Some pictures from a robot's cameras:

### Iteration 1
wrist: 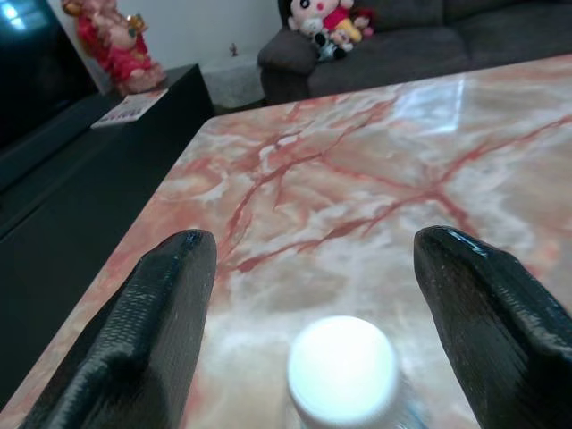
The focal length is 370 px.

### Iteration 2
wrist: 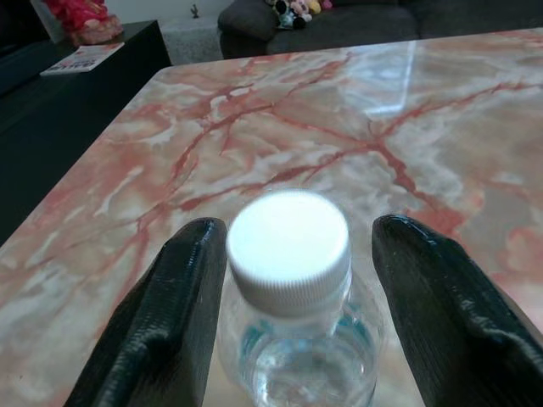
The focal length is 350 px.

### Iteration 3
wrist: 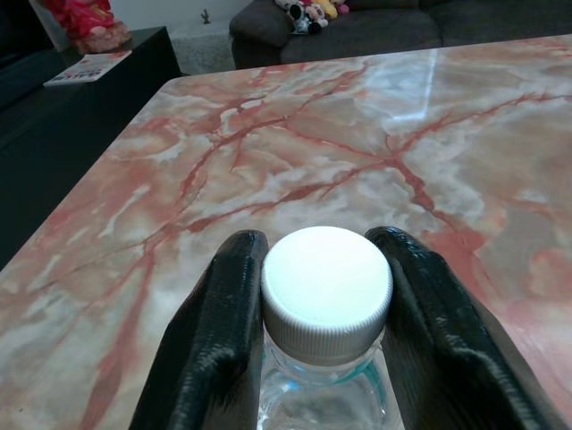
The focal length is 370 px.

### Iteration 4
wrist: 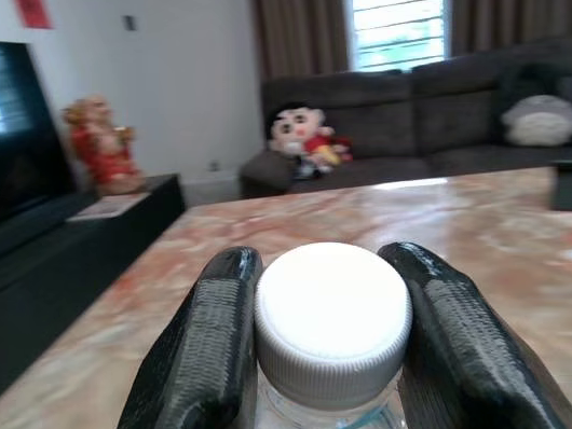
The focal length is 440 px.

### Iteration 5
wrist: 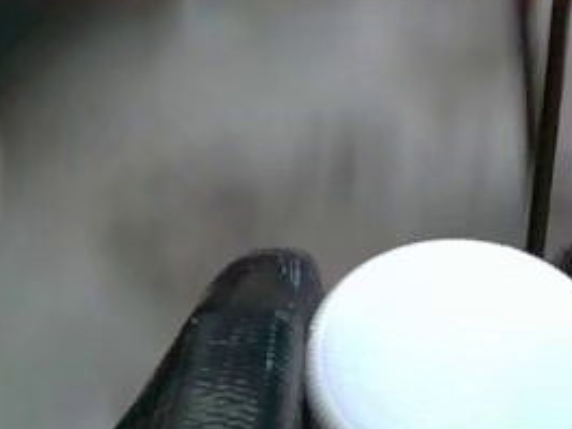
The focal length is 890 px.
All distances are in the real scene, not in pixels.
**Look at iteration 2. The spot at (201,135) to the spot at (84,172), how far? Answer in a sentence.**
It comes to 13.7 cm.

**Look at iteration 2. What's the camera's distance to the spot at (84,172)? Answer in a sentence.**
The spot at (84,172) sits about 38.5 cm away.

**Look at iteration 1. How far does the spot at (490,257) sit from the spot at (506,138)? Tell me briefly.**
Roughly 37.9 cm in a straight line.

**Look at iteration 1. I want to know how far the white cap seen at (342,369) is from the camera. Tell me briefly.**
9.1 cm from the camera.

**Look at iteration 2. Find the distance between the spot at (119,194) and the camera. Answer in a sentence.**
I'd say 34.2 cm.

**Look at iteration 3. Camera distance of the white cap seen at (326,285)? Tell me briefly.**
Roughly 7.8 cm.

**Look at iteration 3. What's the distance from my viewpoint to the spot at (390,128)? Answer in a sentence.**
It's 38.7 cm away.

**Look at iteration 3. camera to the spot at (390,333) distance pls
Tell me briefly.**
Roughly 8.1 cm.

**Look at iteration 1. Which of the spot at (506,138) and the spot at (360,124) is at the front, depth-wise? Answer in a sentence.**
That's the spot at (506,138).

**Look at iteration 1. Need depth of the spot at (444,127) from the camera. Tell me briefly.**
Somewhere near 43.3 cm.

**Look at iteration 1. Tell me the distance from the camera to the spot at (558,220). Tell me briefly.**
Looks like 28.4 cm.

